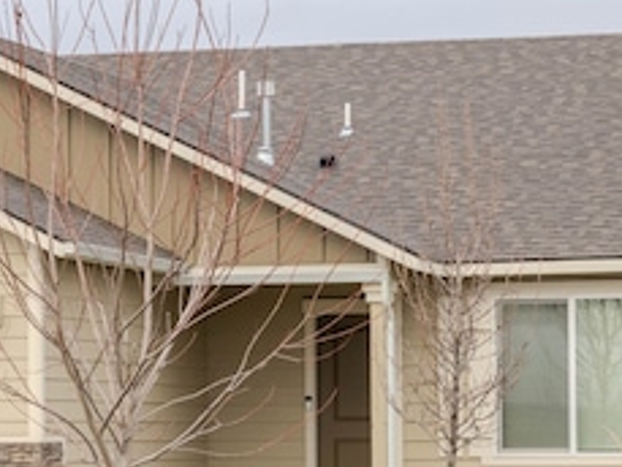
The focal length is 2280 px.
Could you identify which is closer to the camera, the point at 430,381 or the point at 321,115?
the point at 430,381

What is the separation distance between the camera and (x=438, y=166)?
85.3 feet

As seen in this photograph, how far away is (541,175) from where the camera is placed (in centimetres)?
2546

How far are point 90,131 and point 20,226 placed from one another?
165 inches

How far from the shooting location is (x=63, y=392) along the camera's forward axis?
852 inches

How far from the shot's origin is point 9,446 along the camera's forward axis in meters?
21.1

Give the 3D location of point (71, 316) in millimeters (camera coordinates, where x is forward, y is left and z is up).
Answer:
(22027, 2312, -800)

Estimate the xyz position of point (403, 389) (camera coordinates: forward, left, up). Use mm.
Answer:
(23735, -953, -1616)

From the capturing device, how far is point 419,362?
931 inches

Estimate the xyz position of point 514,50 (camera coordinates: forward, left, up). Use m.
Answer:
(29.45, -2.58, 2.33)

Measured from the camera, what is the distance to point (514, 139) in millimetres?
26576

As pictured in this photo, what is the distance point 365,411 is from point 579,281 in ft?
10.1

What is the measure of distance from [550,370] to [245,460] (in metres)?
3.54

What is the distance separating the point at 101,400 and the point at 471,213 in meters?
7.07

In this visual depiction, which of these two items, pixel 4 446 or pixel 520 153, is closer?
pixel 4 446

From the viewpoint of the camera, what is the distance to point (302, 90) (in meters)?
29.0

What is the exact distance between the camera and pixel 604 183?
82.3ft

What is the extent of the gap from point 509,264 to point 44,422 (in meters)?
5.20

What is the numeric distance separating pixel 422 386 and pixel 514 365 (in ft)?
3.19

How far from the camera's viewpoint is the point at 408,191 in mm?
25387
